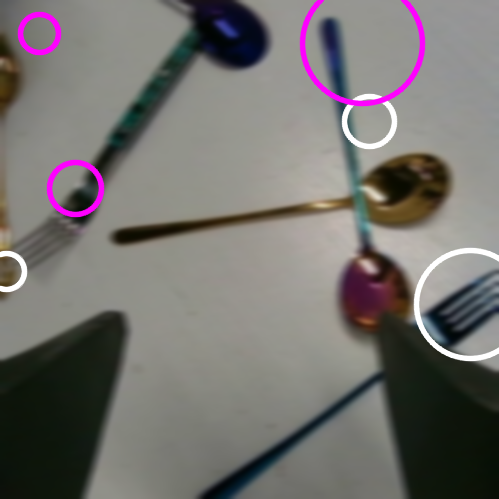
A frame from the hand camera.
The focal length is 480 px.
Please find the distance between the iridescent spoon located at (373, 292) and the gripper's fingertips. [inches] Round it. 5 inches
